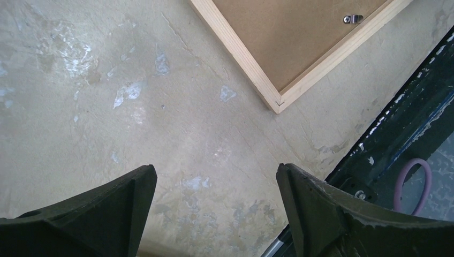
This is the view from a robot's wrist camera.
Moving straight along its axis, the tool tip reaches the level of the board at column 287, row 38 after 136 mm.
The side-to-side move that centers the gripper on the board is 64 mm to the right.
